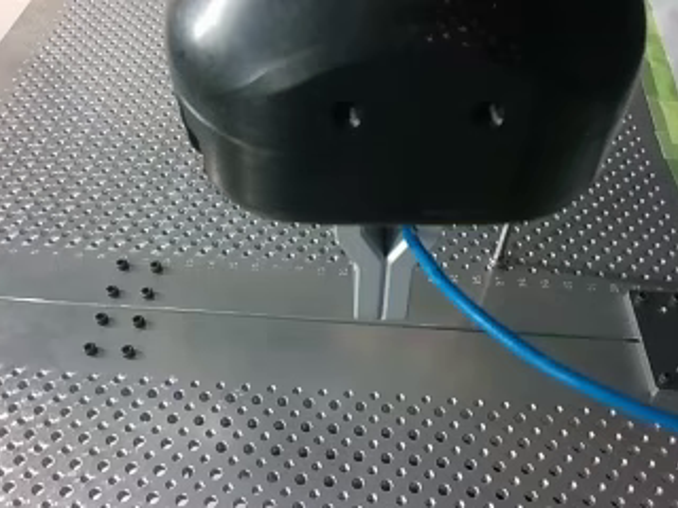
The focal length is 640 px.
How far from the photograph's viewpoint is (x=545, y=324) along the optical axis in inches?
21.44

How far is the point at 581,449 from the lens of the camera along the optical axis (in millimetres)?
469

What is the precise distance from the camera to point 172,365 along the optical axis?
0.51 m

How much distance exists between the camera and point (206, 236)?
605mm

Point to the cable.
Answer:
[556,371]

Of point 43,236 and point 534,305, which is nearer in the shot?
point 534,305

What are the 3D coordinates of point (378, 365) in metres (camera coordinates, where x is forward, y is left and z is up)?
(0.513, -0.031, -0.089)

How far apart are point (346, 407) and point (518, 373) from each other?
0.14m

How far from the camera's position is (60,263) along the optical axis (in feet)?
1.89

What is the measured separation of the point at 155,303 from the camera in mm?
548

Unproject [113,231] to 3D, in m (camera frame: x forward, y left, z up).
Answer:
(0.605, 0.212, 0.021)

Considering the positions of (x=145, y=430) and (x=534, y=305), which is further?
(x=534, y=305)

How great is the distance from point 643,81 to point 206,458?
67.0 cm

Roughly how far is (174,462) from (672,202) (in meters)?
0.53

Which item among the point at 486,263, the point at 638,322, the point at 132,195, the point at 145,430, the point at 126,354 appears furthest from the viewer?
the point at 132,195

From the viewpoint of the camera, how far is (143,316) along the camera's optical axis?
21.07 inches

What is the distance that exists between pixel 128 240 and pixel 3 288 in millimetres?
112

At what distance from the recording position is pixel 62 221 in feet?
2.01
